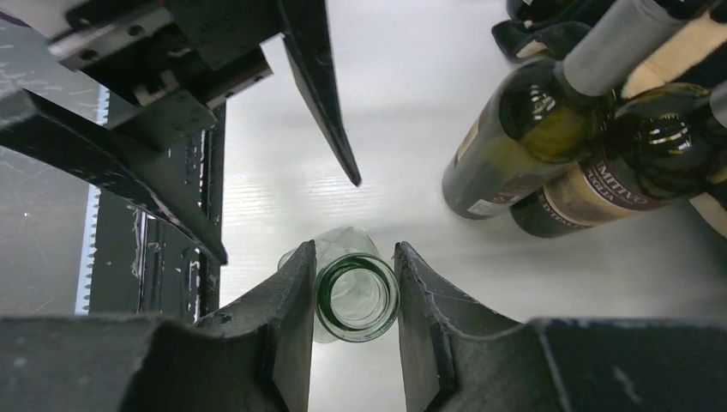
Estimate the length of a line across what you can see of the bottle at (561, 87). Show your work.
True size ~ 5.9 cm
Edges: (529, 61), (606, 124)
Size in pixels = sqrt((606 - 529)**2 + (124 - 61)**2) = 99 px
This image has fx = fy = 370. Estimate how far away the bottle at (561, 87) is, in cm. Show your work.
Distance = focal length * true size / size in pixels = 370 * 5.9 / 99 = 22.1 cm
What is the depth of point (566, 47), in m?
0.372
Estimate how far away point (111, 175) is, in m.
0.166
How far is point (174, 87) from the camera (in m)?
0.182
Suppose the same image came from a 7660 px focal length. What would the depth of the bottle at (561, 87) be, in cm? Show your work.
Distance = focal length * true size / size in pixels = 7660 * 5.9 / 99 = 456.5 cm
